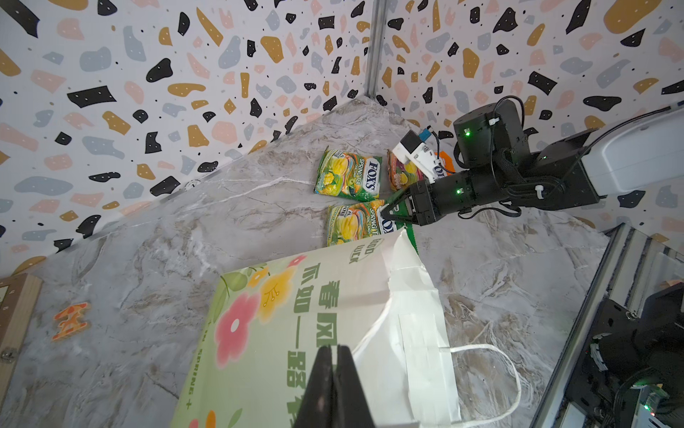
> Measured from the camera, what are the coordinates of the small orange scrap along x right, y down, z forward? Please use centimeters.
(-41.8, 14.6, 37.5)
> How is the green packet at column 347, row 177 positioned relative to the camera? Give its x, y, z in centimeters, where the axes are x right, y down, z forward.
(2.2, -10.0, 53.0)
